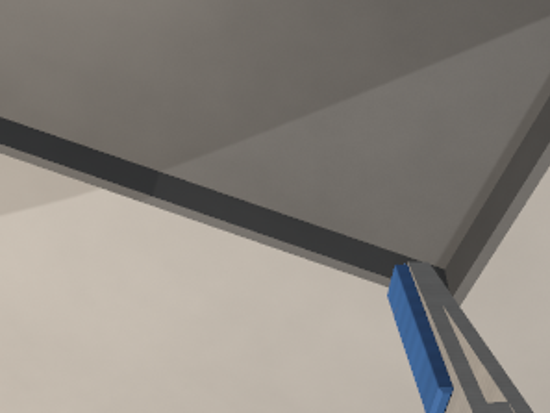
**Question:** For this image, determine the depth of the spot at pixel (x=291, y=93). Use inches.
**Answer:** Depth: 12.3 inches.

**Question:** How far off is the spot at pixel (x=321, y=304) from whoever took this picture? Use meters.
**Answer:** About 0.376 meters.

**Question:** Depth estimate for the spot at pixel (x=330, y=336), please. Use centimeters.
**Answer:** It's about 38.7 centimeters away.

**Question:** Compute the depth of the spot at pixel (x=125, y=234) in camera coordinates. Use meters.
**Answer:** Maybe 0.361 meters.

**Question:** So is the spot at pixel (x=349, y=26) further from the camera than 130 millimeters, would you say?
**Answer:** Yes.

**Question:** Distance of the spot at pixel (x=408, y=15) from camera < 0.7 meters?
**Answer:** Yes.

